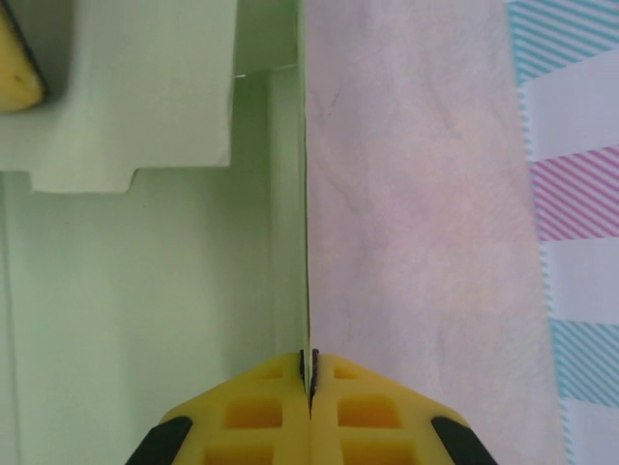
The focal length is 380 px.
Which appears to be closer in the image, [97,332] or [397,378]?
[97,332]

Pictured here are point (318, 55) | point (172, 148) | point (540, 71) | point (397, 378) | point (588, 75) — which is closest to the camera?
point (172, 148)

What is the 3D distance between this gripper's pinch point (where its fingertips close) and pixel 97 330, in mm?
97

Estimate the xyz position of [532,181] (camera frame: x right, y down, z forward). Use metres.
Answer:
(0.250, -0.057, 0.414)

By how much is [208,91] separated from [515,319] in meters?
0.37

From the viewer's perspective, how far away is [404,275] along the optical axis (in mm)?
262

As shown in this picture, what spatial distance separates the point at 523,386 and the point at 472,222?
0.17 meters

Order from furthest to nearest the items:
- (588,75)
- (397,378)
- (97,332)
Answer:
(588,75)
(397,378)
(97,332)

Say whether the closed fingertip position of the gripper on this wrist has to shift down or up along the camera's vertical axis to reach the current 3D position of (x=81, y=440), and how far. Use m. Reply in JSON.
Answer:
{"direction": "down", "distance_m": 0.042}

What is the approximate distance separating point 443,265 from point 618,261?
0.21 m

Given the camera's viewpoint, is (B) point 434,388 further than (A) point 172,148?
Yes

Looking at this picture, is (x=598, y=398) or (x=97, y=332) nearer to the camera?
(x=97, y=332)

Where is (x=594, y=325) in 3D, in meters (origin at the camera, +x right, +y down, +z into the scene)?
(0.299, 0.095, 0.388)

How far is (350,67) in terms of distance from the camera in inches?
9.65

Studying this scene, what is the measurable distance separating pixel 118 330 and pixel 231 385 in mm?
94

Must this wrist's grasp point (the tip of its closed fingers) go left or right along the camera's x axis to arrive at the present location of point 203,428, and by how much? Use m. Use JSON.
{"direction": "left", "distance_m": 0.018}

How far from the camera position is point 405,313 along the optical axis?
260 mm

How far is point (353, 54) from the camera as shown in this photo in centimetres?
24.8

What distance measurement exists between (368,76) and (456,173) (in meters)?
0.11

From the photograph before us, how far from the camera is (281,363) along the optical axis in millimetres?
83

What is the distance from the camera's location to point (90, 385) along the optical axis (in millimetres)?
143

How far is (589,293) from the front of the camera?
387 millimetres

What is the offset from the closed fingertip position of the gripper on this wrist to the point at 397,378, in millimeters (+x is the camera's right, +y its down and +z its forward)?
(60, 60, 158)

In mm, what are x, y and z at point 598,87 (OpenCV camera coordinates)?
(280, -139, 359)

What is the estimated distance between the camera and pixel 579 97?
37.1 cm

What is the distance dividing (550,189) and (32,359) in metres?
0.46

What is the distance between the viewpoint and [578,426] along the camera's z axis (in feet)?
1.35
